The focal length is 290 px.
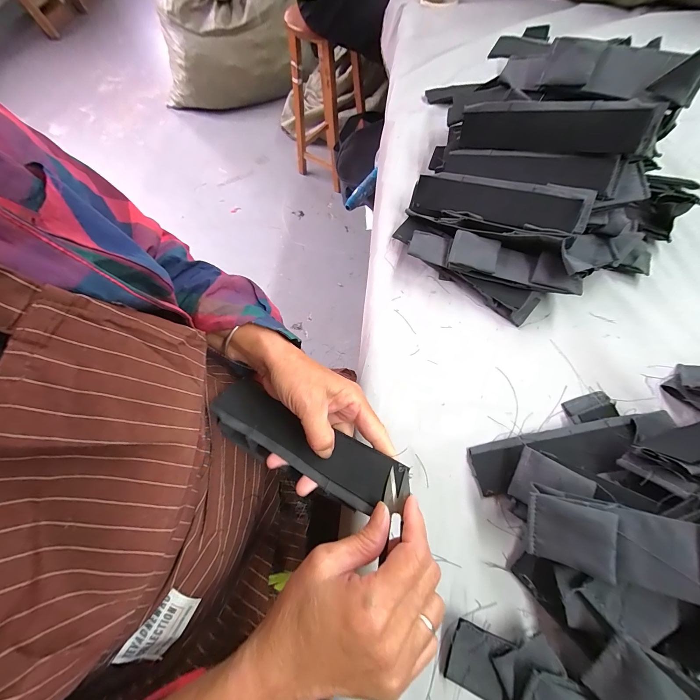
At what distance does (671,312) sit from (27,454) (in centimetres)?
59.5

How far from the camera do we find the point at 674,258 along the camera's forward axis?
398 millimetres

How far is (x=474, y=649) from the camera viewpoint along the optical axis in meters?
0.227

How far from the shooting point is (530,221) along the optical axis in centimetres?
33.5

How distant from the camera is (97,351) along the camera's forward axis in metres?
0.155

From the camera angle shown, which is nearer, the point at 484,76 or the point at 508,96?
the point at 508,96

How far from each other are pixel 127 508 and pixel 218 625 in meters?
0.209

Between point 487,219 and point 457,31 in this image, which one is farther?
point 457,31

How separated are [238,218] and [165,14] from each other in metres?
1.292

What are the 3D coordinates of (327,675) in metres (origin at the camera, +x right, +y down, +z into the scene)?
(-0.012, 0.183, 0.165)

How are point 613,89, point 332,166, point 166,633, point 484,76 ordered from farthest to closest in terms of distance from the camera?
point 332,166 > point 484,76 > point 613,89 > point 166,633

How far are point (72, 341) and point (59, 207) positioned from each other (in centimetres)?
7.5

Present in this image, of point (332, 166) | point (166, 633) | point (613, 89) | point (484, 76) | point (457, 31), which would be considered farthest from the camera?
point (332, 166)

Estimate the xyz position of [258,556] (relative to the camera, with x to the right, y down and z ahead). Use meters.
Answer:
(-0.097, 0.218, 0.311)

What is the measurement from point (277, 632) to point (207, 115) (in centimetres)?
262.0

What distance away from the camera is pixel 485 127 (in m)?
0.368

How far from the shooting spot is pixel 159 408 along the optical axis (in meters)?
0.178

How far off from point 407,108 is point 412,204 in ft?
1.051

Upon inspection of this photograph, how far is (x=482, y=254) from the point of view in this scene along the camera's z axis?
0.348 m

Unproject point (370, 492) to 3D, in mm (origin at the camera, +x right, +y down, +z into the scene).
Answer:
(16, 111, 229)

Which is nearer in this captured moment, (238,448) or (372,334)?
(238,448)

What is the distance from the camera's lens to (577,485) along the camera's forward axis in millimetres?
241

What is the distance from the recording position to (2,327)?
0.407ft
